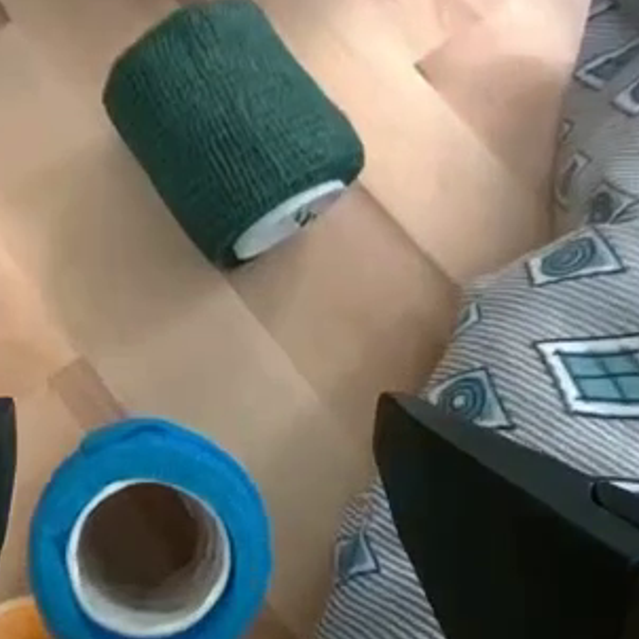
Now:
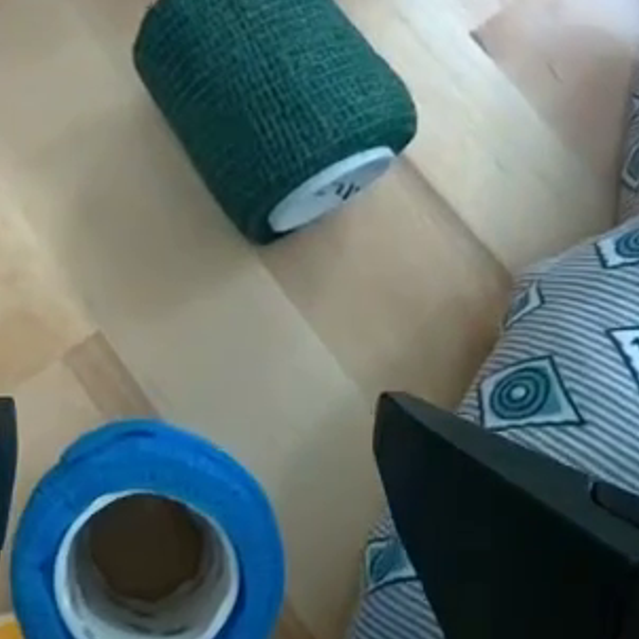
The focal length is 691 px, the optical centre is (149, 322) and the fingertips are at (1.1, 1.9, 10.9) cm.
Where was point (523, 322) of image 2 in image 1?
[464, 336]
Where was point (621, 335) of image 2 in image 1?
[544, 347]
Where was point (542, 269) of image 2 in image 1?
[482, 285]
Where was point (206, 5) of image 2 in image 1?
[168, 57]
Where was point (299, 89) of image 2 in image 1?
[254, 132]
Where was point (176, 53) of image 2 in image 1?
[142, 101]
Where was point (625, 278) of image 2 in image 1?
[548, 295]
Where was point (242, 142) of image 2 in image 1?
[205, 181]
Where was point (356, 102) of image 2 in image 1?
[306, 143]
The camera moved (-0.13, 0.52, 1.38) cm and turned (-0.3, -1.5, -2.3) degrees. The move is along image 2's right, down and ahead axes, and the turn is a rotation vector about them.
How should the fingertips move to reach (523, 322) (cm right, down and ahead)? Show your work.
Same point in image 1: (464, 336)
Lens distortion: small
Without the rotation = (464, 336) rotated by (0.3, 1.5, 2.3) degrees = (485, 346)
Shift in x = 485 − 523 = -38 px
Pixels from centre = 485 − 149 = 336 px
Depth = (focal length × move right − pixels from centre × move ahead) ÷ shift = (691 × (-0.13) − 336 × 1.38) ÷ (-38) = (-89.83 − 463.68) ÷ (-38) = -553.51 ÷ (-38) = 14.6 cm
Right of the camera = (x − centre x) × depth ÷ focal length = (523 − 149) × 14.6 ÷ 691 = 7.9 cm
Down from the camera = (y − centre y) × depth ÷ focal length = (322 − 322) × 14.6 ÷ 691 = 0.0 cm
Offset = (right, down, depth) − fingertips = (7.9, 0.0, 14.6) − (1.1, 1.9, 10.9) = (6.8, -1.9, 3.7) cm
Between the fingers? no
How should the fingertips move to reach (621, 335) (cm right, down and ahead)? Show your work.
Same point in image 1: (544, 347)
Lens distortion: small
Without the rotation = (544, 347) rotated by (0.3, 1.5, 2.3) degrees = (567, 360)
Shift in x = 567 − 621 = -54 px
Pixels from centre = 567 − 149 = 418 px
Depth = (focal length × move right − pixels from centre × move ahead) ÷ shift = (691 × (-0.13) − 418 × 1.38) ÷ (-54) = (-89.83 − 576.84) ÷ (-54) = -666.67 ÷ (-54) = 12.3 cm
Right of the camera = (x − centre x) × depth ÷ focal length = (621 − 149) × 12.3 ÷ 691 = 8.4 cm
Down from the camera = (y − centre y) × depth ÷ focal length = (335 − 322) × 12.3 ÷ 691 = 0.2 cm
Offset = (right, down, depth) − fingertips = (8.4, 0.2, 12.3) − (1.1, 1.9, 10.9) = (7.3, -1.7, 1.4) cm
Between the fingers? no
